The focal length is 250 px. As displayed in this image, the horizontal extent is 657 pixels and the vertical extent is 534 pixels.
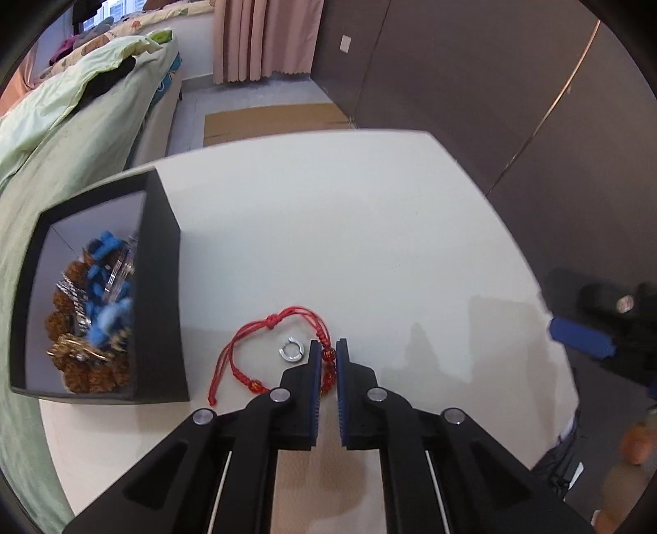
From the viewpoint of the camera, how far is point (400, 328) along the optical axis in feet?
0.490

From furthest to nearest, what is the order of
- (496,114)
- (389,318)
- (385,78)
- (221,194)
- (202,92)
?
(202,92)
(385,78)
(496,114)
(221,194)
(389,318)

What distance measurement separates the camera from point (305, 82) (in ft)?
4.041

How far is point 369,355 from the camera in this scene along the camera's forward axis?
13.9cm

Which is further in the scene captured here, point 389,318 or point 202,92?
point 202,92

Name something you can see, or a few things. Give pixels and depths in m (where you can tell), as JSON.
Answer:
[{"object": "black box", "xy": [160, 288], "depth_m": 0.107}, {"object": "silver ring", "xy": [290, 350]}, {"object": "worktop", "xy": [370, 247], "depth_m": 0.172}]

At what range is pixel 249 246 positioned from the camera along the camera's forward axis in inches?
6.18

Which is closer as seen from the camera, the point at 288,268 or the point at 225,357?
the point at 225,357

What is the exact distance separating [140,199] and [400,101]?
2.992 ft

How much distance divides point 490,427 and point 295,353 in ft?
0.473

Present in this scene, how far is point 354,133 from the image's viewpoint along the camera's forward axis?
0.237 m

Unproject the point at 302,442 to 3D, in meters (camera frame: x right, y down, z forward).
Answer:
(-0.007, 0.046, 0.061)

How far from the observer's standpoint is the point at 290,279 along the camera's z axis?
0.152 meters

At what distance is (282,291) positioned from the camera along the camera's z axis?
0.148 m

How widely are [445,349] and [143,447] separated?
0.195m

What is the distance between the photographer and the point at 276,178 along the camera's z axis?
7.37 inches

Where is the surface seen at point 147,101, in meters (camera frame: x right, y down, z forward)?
(-0.498, -0.495, 0.420)

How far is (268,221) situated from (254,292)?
2.11 inches
